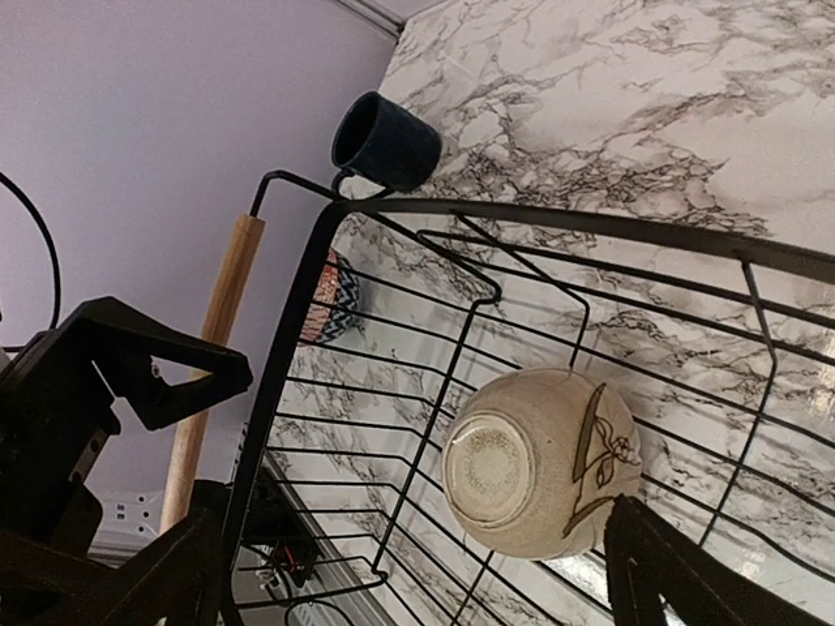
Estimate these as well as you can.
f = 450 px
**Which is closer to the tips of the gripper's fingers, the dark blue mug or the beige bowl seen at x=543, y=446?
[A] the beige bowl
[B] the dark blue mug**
A

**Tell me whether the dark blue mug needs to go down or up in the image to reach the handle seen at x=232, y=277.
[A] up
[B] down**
B

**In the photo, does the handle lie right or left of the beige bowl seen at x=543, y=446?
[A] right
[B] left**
B

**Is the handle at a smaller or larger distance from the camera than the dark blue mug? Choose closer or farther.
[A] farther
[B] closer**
B

